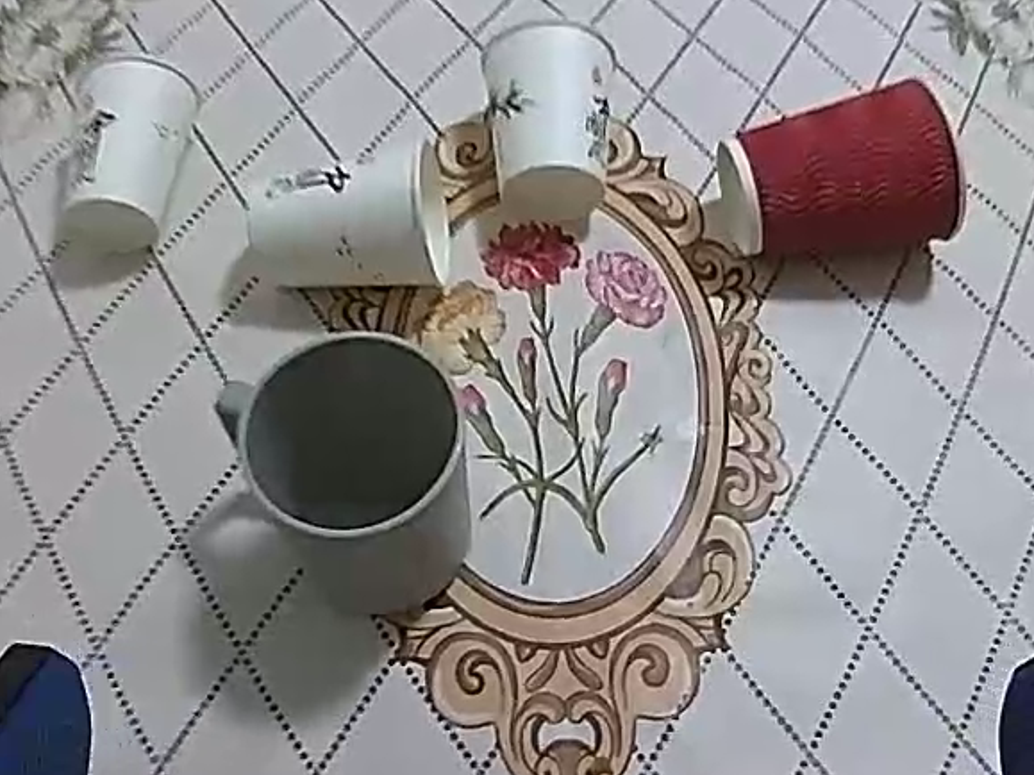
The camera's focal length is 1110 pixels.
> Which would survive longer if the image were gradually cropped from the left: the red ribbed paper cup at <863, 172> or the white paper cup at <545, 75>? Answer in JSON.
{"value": "the red ribbed paper cup"}
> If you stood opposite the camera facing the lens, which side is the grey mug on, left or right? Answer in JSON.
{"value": "right"}
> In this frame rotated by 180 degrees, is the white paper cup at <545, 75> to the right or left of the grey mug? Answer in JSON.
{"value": "left"}
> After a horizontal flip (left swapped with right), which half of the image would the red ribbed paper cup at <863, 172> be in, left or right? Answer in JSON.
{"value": "left"}
